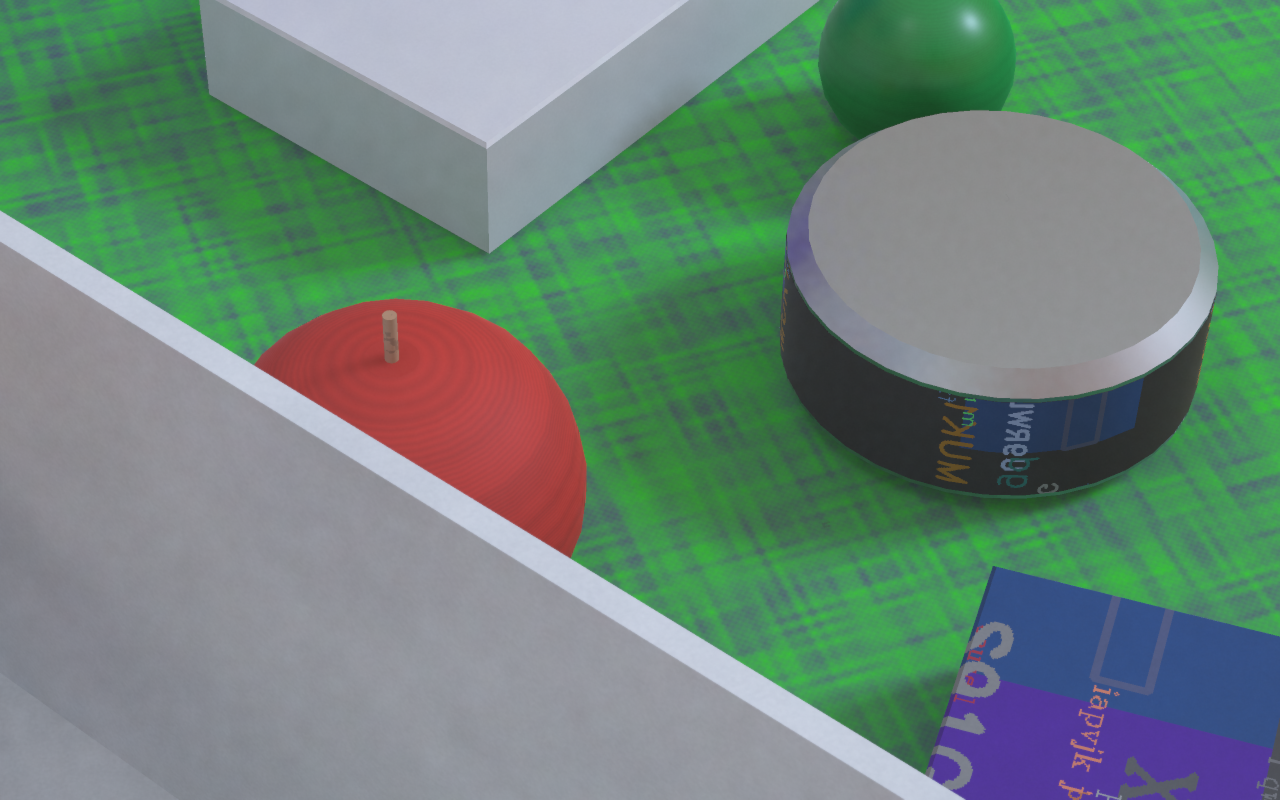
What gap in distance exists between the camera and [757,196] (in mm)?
637

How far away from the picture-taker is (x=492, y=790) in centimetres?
43.8

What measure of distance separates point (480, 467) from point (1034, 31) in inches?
9.31

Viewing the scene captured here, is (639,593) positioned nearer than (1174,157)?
Yes

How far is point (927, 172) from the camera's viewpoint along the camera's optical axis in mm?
590

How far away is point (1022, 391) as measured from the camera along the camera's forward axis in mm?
549

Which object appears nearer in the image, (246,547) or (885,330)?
(246,547)

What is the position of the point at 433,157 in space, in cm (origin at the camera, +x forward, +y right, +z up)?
(61.5, -4.3, 5.1)

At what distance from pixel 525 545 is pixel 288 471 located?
0.044 m

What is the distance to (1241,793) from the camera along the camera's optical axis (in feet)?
1.598

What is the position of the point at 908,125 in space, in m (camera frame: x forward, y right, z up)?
(0.600, 0.055, 0.056)

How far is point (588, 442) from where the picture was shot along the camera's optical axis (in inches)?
22.94

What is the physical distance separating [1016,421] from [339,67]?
0.548 ft

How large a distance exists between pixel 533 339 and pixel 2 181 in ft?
0.413

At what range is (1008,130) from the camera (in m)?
0.600

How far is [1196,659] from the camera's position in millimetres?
508

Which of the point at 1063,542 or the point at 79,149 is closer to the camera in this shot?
the point at 1063,542
